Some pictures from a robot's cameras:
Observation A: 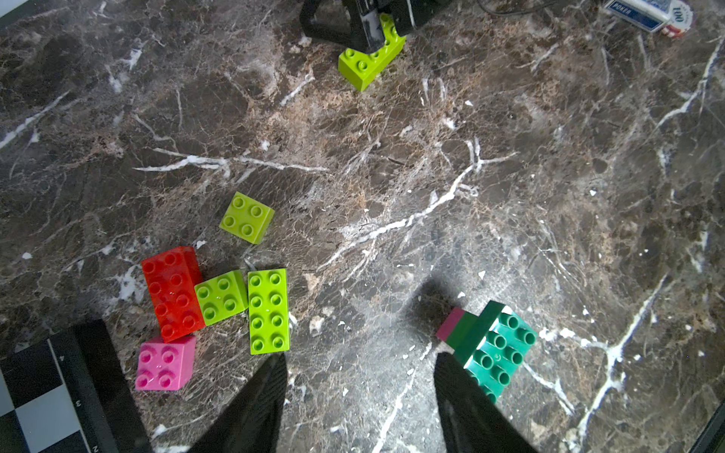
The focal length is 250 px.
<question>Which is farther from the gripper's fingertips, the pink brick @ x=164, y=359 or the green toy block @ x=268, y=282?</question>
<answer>The pink brick.</answer>
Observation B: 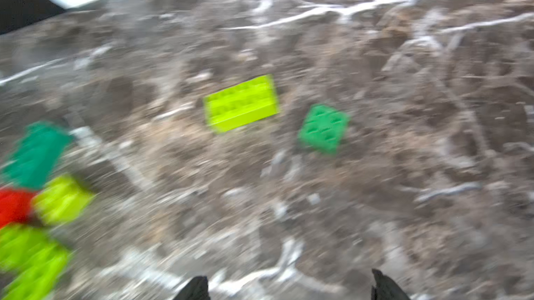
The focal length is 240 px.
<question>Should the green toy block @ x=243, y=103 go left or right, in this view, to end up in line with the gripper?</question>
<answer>Right.</answer>
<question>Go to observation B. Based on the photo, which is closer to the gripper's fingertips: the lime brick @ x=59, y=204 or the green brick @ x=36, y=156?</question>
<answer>The lime brick.</answer>
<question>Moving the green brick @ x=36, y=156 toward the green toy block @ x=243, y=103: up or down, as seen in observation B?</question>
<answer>Up.</answer>
